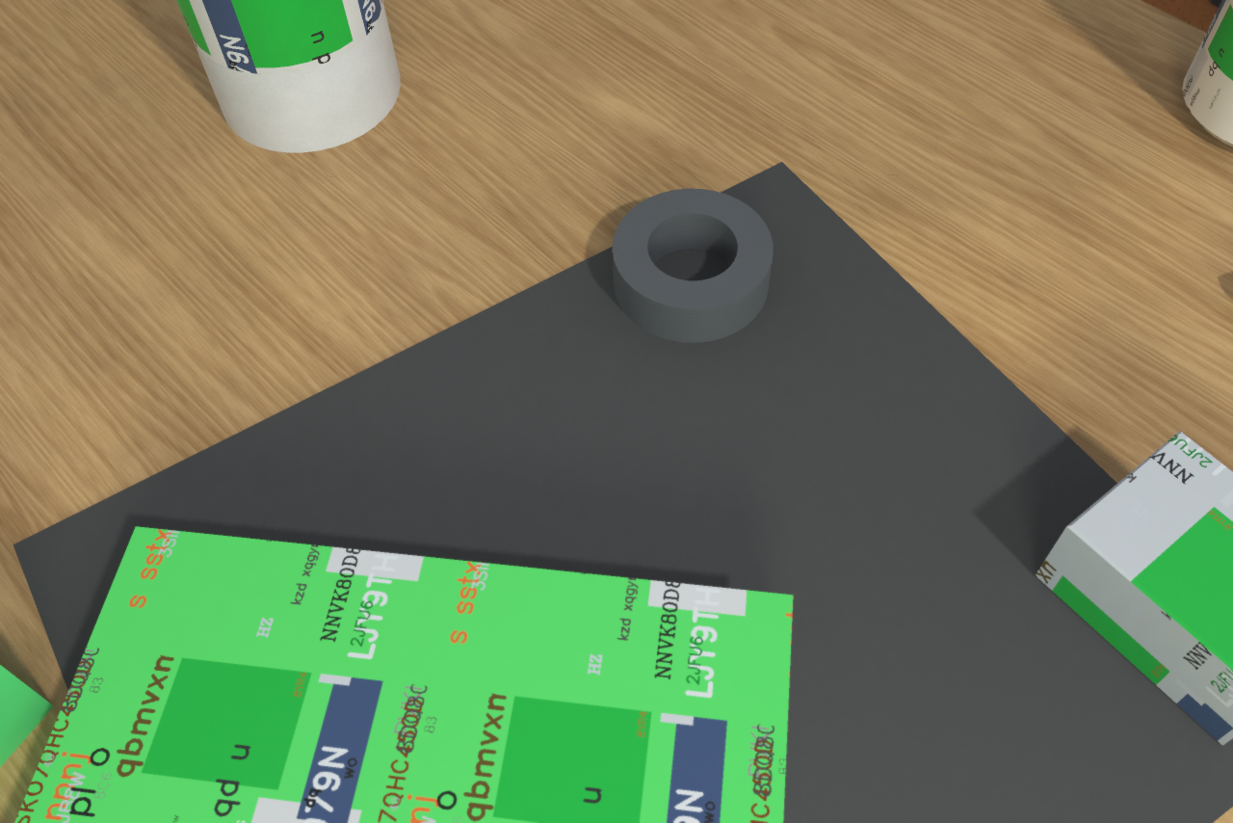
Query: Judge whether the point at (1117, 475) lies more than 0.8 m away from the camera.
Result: No
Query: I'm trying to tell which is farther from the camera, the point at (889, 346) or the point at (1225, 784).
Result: point at (889, 346)
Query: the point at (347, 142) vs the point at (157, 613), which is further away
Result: point at (347, 142)
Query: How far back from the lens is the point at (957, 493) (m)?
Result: 0.363
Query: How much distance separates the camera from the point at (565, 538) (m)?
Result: 0.358
